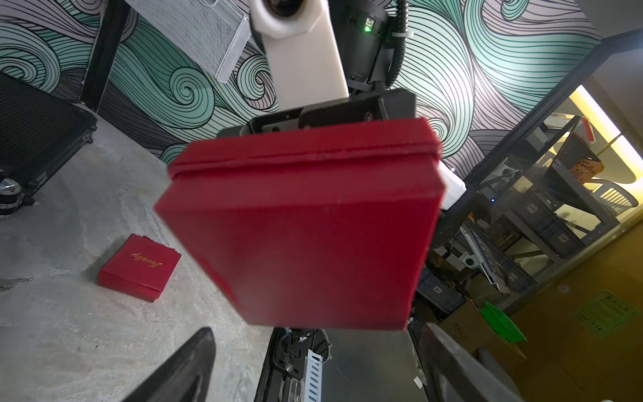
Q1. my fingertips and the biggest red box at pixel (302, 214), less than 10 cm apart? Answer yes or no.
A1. Yes.

